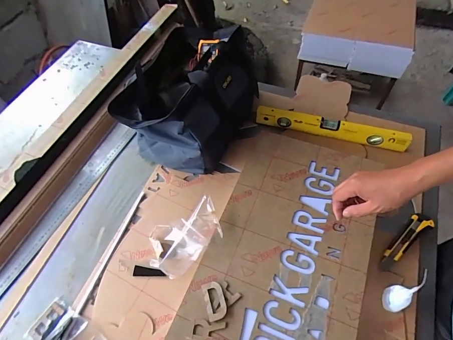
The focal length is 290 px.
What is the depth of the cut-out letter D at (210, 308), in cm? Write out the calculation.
Edges: (211, 281), (219, 320)
True size parallel to the image plane ~ 7.2 cm
Size in pixels = sqrt((219 - 211)**2 + (320 - 281)**2) = 40 px
Distance from the camera = focal length * true size / size in pixels = 290 * 7.2 / 40 = 52.2 cm
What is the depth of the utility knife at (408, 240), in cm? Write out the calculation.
Edges: (379, 267), (431, 218)
True size parallel to the image plane ~ 15.0 cm
Size in pixels = sqrt((431 - 379)**2 + (267 - 218)**2) = 71 px
Distance from the camera = focal length * true size / size in pixels = 290 * 15.0 / 71 = 61.3 cm
